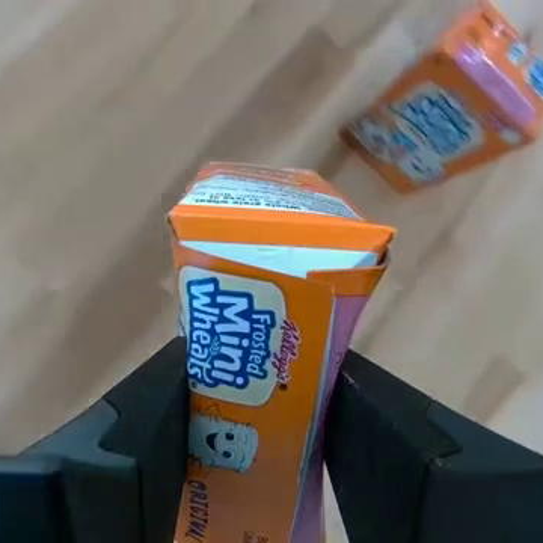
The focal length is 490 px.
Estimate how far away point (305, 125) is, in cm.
36.7
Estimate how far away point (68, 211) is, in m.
0.328
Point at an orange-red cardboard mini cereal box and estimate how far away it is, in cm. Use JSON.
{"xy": [278, 248], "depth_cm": 8.2}
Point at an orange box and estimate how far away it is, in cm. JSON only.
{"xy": [462, 110], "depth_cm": 27.4}
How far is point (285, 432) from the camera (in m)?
0.088
